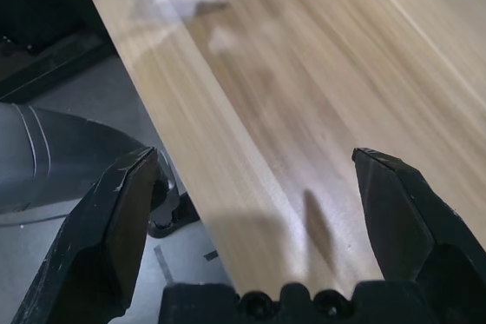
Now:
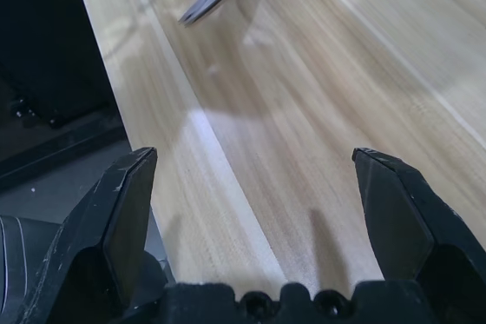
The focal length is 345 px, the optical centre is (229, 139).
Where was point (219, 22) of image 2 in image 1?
out of view
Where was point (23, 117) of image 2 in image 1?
out of view
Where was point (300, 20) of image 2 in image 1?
out of view
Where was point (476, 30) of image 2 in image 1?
out of view
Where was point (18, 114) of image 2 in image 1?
out of view
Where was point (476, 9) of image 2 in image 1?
out of view
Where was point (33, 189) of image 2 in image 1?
hidden
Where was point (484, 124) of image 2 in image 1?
out of view
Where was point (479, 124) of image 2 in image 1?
out of view
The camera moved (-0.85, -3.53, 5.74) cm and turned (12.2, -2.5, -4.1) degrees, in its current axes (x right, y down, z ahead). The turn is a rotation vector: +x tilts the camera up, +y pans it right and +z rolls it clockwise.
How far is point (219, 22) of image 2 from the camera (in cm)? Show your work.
Same point in image 1: out of view, so can't triangulate
Estimated depth: about 26.9 cm
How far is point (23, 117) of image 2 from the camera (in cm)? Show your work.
Same point in image 1: out of view, so can't triangulate
Estimated depth: about 94.4 cm
